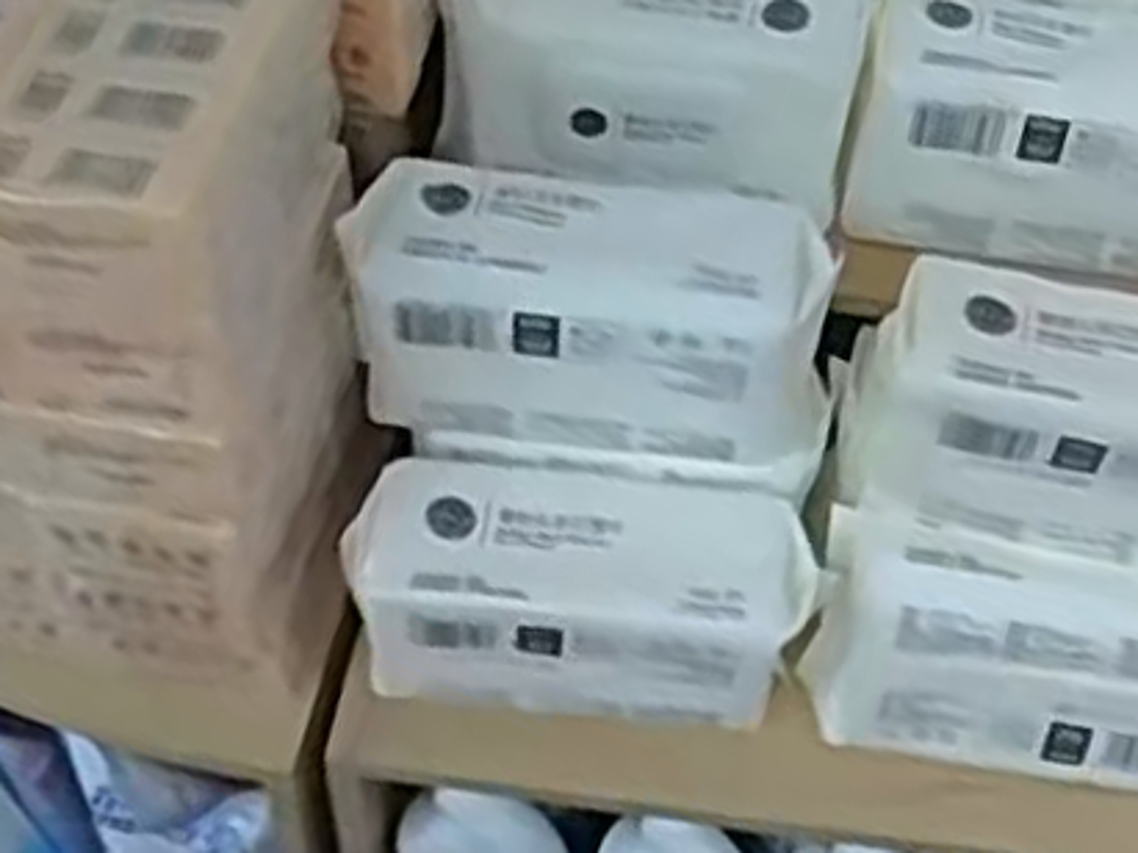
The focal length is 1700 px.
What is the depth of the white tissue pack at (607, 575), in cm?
75.2
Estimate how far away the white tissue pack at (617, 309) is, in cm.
73.9
